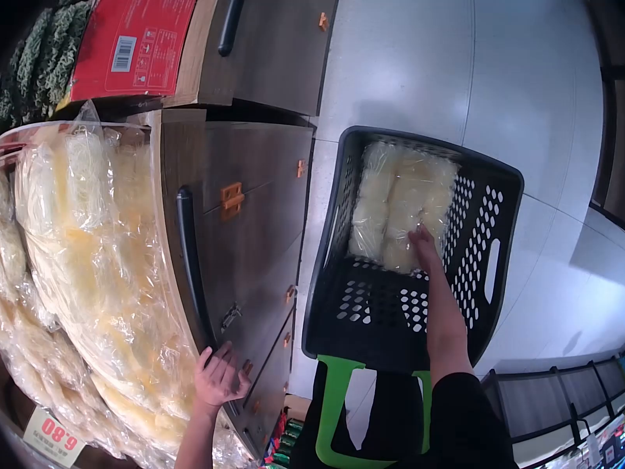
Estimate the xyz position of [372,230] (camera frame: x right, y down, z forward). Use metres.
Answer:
(0.177, -0.014, 0.693)

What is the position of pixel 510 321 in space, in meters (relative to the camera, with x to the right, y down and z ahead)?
(1.052, 0.457, 0.891)

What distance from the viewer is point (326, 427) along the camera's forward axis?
12.55 inches

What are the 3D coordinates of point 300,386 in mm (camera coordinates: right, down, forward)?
(-110, 1168, 1592)

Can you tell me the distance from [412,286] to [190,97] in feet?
2.262

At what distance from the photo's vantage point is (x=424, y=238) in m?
0.584

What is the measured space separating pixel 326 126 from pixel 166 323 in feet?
2.729

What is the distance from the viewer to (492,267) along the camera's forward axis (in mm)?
403

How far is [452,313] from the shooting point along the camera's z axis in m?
0.389

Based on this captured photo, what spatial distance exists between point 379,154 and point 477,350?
22.14 inches

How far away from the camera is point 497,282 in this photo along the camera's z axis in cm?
37.1

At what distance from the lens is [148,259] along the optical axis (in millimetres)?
254

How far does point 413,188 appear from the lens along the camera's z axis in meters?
0.655

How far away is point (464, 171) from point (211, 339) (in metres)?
0.779

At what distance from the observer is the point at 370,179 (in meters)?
0.663

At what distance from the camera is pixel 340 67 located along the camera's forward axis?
0.753 metres

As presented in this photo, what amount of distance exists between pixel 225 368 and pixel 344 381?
0.727ft

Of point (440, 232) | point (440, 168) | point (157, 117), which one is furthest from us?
point (440, 232)

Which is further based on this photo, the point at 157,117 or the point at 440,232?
the point at 440,232

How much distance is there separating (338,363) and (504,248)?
1.339 ft

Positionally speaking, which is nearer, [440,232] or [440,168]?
[440,168]

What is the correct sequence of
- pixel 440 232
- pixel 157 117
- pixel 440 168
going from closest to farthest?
1. pixel 157 117
2. pixel 440 168
3. pixel 440 232
